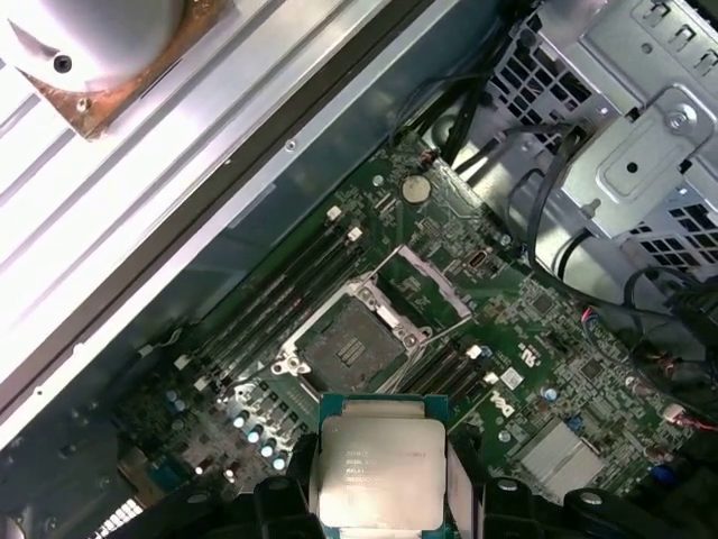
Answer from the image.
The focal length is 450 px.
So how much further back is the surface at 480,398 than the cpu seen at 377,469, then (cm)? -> It's 16.5 centimetres deeper.
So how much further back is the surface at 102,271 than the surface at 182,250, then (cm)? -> It's 17.7 centimetres deeper.
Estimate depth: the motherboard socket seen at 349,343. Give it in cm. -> Depth: 32.0 centimetres.
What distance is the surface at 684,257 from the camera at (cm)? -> Estimated at 29.6 centimetres.
